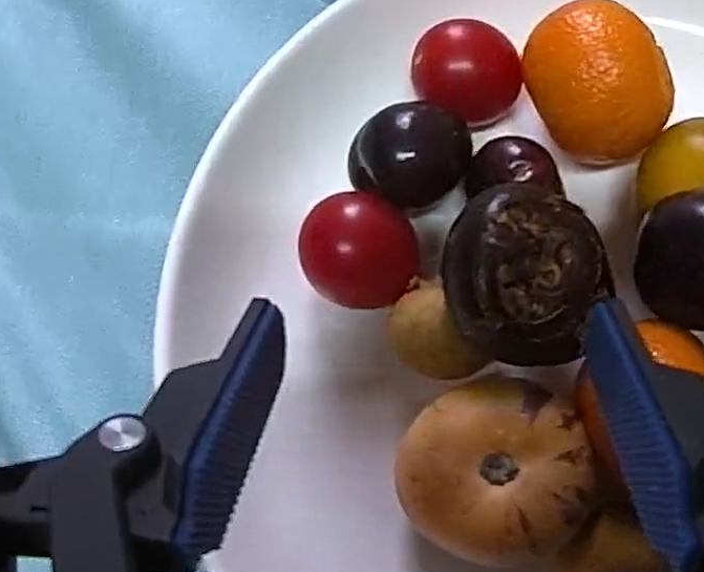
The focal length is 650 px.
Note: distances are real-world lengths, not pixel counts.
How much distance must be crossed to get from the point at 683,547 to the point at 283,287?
0.129 metres

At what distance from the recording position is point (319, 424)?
6.71 inches

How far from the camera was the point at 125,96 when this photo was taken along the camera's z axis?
0.708 feet

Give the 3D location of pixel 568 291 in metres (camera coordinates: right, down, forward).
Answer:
(0.046, 0.002, 0.133)

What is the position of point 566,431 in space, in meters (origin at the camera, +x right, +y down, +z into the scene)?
(0.045, 0.033, 0.134)

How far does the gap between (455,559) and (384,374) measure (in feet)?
0.179

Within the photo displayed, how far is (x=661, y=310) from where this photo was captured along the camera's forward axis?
135 mm

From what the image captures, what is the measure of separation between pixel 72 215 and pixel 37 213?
1.6cm

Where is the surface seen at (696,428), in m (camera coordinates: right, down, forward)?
(0.047, 0.022, 0.080)

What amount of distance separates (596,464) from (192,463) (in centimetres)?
9.0

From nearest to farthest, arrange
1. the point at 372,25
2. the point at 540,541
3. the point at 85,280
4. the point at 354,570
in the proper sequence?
1. the point at 540,541
2. the point at 354,570
3. the point at 372,25
4. the point at 85,280

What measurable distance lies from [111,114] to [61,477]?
0.169 m

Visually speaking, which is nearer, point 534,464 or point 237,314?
point 534,464

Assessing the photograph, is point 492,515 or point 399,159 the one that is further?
point 399,159

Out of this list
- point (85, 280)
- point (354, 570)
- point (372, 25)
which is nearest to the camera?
point (354, 570)

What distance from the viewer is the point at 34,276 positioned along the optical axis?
7.92 inches

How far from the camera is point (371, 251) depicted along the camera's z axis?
0.516ft

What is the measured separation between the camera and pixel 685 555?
0.066m

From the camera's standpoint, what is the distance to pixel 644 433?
8.8 centimetres

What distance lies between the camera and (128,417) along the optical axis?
0.087 m

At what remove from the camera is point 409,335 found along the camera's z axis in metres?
0.155

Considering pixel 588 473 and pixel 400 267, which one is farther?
pixel 400 267
